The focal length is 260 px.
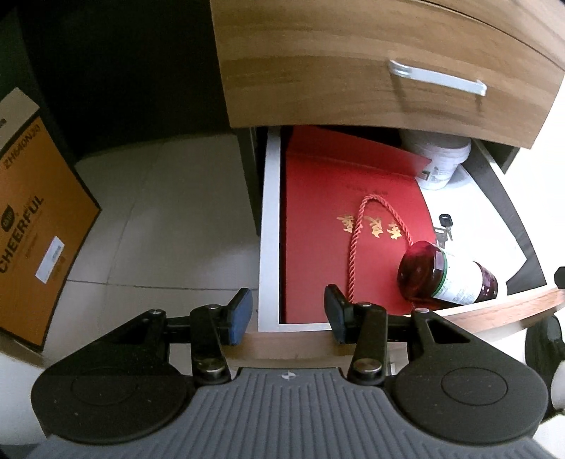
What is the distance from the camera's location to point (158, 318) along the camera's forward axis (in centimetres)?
8.8

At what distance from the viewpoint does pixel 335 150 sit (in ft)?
0.983

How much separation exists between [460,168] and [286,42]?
0.332 metres

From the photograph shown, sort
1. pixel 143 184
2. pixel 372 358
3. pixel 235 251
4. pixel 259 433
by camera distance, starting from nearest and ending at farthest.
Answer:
pixel 259 433 < pixel 372 358 < pixel 235 251 < pixel 143 184

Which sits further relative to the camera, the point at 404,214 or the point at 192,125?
the point at 192,125

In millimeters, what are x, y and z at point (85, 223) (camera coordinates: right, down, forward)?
(-483, -17, 488)

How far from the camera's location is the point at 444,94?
0.188 m

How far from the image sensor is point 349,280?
23.5cm

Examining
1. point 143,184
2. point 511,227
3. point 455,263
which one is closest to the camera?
point 455,263

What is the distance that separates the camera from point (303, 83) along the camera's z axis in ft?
0.633

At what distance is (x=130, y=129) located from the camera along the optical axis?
63.4 centimetres

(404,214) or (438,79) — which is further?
(404,214)

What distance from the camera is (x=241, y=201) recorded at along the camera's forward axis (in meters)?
0.535

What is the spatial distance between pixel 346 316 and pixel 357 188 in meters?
0.217

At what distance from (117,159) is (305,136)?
66.8 cm

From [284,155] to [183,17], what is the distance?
17.70 inches

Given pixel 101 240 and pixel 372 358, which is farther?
pixel 101 240

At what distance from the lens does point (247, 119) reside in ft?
0.727

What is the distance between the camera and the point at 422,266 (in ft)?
0.696

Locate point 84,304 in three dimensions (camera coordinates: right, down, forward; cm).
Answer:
(-41.8, 15.1, 40.4)

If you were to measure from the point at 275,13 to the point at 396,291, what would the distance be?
0.844 feet

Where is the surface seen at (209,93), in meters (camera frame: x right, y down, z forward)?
(-0.202, -0.343, 0.578)

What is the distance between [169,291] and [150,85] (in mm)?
510
